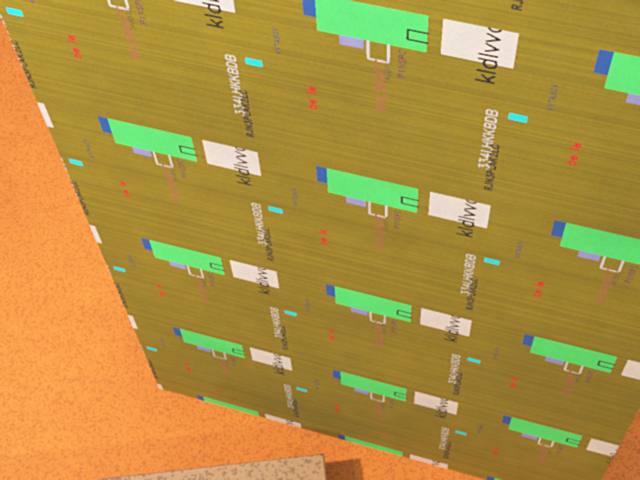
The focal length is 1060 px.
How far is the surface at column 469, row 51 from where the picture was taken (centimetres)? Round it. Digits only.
24
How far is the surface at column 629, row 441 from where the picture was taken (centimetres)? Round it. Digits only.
47
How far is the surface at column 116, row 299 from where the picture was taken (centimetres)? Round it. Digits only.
53
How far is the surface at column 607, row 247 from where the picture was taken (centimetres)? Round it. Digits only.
29
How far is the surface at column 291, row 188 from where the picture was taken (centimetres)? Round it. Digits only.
32
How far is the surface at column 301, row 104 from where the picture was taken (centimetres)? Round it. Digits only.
28
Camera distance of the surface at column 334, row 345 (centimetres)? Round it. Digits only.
40
